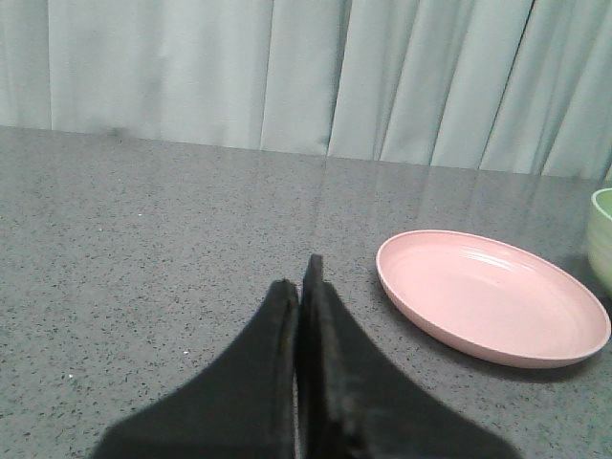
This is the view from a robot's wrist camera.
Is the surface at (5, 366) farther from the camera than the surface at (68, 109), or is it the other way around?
the surface at (68, 109)
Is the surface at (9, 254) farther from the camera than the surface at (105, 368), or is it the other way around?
the surface at (9, 254)
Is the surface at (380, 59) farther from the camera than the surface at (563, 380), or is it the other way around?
the surface at (380, 59)
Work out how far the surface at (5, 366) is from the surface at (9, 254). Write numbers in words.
fifteen centimetres
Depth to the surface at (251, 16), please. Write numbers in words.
seventy centimetres
